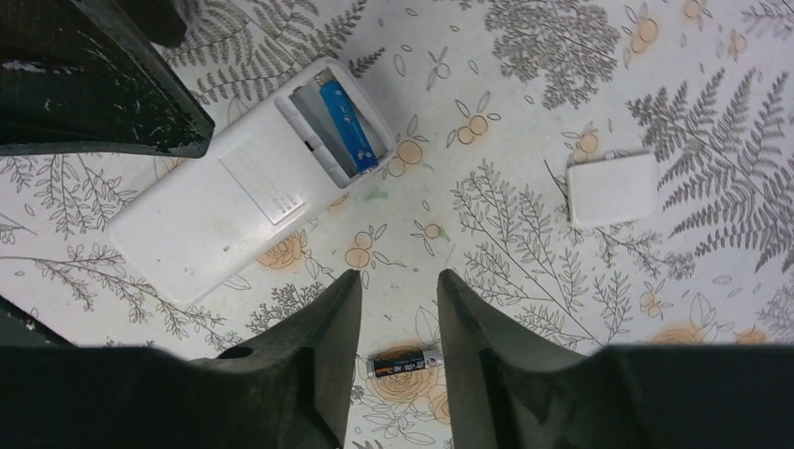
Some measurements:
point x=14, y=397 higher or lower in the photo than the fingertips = Lower
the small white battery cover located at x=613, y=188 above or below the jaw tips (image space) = Above
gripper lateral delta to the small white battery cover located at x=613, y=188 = Right: 11.4 cm
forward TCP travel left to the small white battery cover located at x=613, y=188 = 7.2 cm
